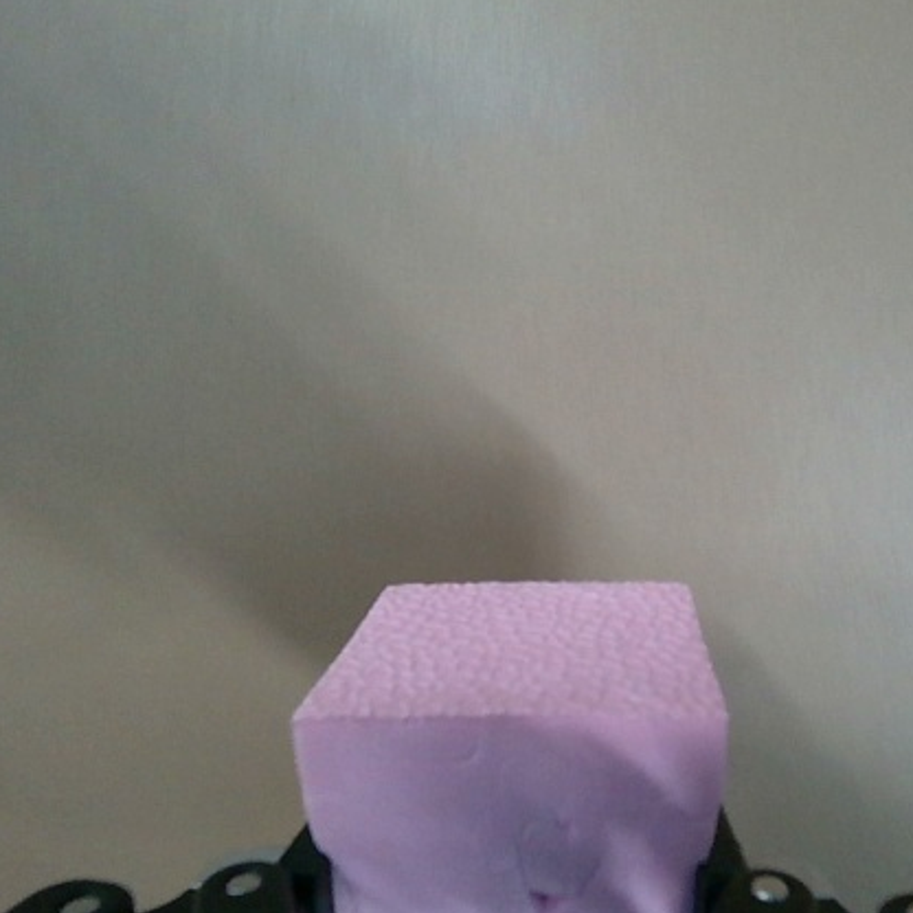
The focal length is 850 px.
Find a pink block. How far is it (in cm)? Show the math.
Location: (514, 745)
Endpoints: (306, 807), (716, 807)
Apparent span = 716 − 306 = 410 px
True span ≈ 5.7 cm
Distance = focal length × true span / apparent span = 850 × 5.7 / 410 = 11.8 cm
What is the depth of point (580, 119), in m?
0.206
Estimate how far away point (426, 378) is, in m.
0.220
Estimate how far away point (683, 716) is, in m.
0.115
